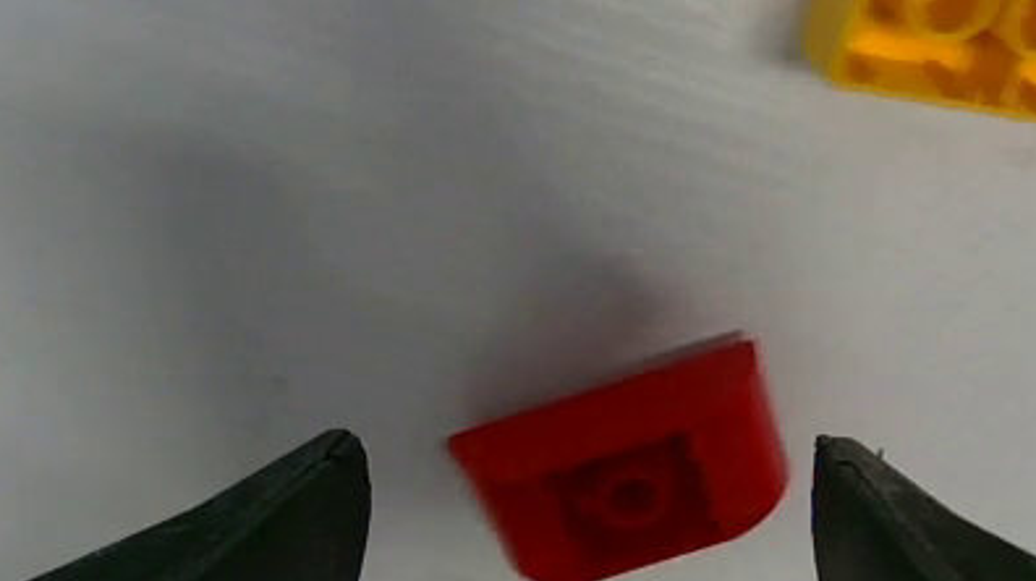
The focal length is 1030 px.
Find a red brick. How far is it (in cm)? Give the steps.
Location: (623, 480)
Endpoints: (494, 523), (772, 421)
Size in pixels = sqrt((772 - 494)**2 + (523 - 421)**2) = 296 px
Physical size ~ 5.7 cm
Distance = focal length * physical size / size in pixels = 1030 * 5.7 / 296 = 19.8 cm
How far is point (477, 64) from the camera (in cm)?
16.8
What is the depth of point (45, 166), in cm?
16.8
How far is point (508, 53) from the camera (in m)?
0.168
